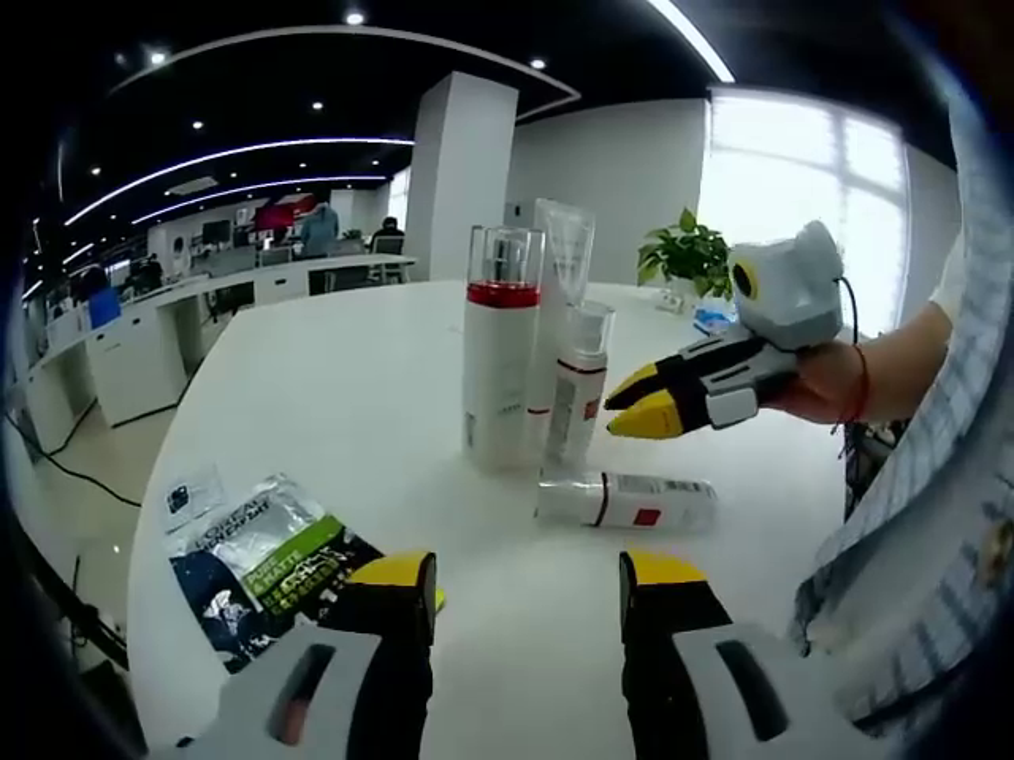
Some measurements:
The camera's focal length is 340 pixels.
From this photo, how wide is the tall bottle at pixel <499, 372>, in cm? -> 4.4
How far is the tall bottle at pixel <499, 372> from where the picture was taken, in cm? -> 20.5
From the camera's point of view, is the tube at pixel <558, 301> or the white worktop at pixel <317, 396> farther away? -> white worktop
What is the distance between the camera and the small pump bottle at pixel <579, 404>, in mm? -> 219
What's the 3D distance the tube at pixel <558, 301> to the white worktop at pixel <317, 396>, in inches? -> 10.2
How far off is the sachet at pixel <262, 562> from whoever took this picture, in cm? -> 12.9
